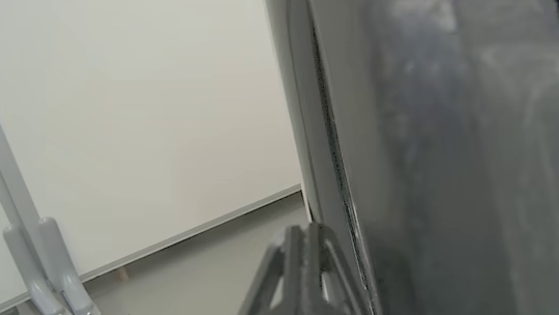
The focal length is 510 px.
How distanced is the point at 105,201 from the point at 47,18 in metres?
0.404

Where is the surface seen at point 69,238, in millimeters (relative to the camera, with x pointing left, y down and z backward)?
(459, 178, -1147)

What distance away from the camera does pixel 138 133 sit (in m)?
1.204

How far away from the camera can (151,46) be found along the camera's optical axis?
1.193 m

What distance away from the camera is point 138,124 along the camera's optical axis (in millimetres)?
1202

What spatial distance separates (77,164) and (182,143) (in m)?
0.248

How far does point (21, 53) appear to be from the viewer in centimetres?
104.6

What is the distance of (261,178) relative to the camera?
142.1 centimetres

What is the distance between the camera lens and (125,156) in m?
1.194

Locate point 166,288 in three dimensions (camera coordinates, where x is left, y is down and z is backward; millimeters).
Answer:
(265, 307, -1214)

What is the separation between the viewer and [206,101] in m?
1.291

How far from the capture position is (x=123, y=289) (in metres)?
1.244

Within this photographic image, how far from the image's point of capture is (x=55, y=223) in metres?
1.119

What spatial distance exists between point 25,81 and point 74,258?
0.394m

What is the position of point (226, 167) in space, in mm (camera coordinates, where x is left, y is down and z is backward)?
(138, 25, -1351)
